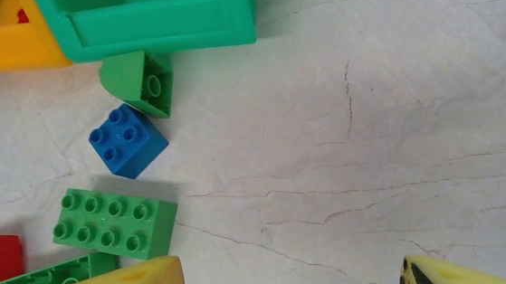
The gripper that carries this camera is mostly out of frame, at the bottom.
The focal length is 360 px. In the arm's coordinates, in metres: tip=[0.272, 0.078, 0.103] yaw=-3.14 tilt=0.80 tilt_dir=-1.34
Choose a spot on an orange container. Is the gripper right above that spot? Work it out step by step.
Orange container: pixel (23, 40)
Where the gripper would land: (331, 266)
Gap right in the image ≈ -0.180 m
Gap up in the image ≈ 0.132 m
Image right, in the arm's axes = (cos(yaw), sin(yaw)) = (cos(-3.14), sin(-3.14)) = (-1.000, -0.002)
Image up, in the arm's axes = (-sin(yaw), cos(yaw)) = (0.002, -1.000)
Move = gap right × image right + gap up × image up = -0.180 × (-1.000, -0.002) + 0.132 × (0.002, -1.000) = (0.180, -0.132) m
Target = tip + move = (0.272, 0.078) + (0.180, -0.132) = (0.452, -0.054) m
Length of the move = √(0.180² + (-0.132)²) = 0.223 m
Lined up (within 0.02 m)? 0.223 ≥ 0.02, so no
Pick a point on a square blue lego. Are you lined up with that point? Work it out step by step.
Square blue lego: pixel (127, 139)
Where the gripper would land: (331, 266)
Gap right in the image ≈ -0.110 m
Gap up in the image ≈ 0.068 m
Image right, in the arm's axes = (cos(yaw), sin(yaw)) = (cos(-3.14), sin(-3.14)) = (-1.000, -0.002)
Image up, in the arm's axes = (-sin(yaw), cos(yaw)) = (0.002, -1.000)
Move = gap right × image right + gap up × image up = -0.110 × (-1.000, -0.002) + 0.068 × (0.002, -1.000) = (0.110, -0.068) m
Target = tip + move = (0.272, 0.078) + (0.110, -0.068) = (0.382, 0.010) m
Length of the move = √(0.110² + (-0.068)²) = 0.129 m
Lined up (within 0.02 m)? 0.129 ≥ 0.02, so no
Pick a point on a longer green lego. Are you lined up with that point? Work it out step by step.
Longer green lego: pixel (116, 222)
Where the gripper would land: (331, 266)
Gap right in the image ≈ -0.114 m
Gap up in the image ≈ 0.022 m
Image right, in the arm's axes = (cos(yaw), sin(yaw)) = (cos(-3.14), sin(-3.14)) = (-1.000, -0.002)
Image up, in the arm's axes = (-sin(yaw), cos(yaw)) = (0.002, -1.000)
Move = gap right × image right + gap up × image up = -0.114 × (-1.000, -0.002) + 0.022 × (0.002, -1.000) = (0.114, -0.022) m
Target = tip + move = (0.272, 0.078) + (0.114, -0.022) = (0.386, 0.056) m
Length of the move = √(0.114² + (-0.022)²) = 0.116 m
Lined up (within 0.02 m)? 0.116 ≥ 0.02, so no
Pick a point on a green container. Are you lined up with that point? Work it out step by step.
Green container: pixel (154, 22)
Where the gripper would land: (331, 266)
Gap right in the image ≈ -0.088 m
Gap up in the image ≈ 0.129 m
Image right, in the arm's axes = (cos(yaw), sin(yaw)) = (cos(-3.14), sin(-3.14)) = (-1.000, -0.002)
Image up, in the arm's axes = (-sin(yaw), cos(yaw)) = (0.002, -1.000)
Move = gap right × image right + gap up × image up = -0.088 × (-1.000, -0.002) + 0.129 × (0.002, -1.000) = (0.088, -0.129) m
Target = tip + move = (0.272, 0.078) + (0.088, -0.129) = (0.360, -0.051) m
Length of the move = √(0.088² + (-0.129)²) = 0.156 m
Lined up (within 0.02 m)? 0.156 ≥ 0.02, so no
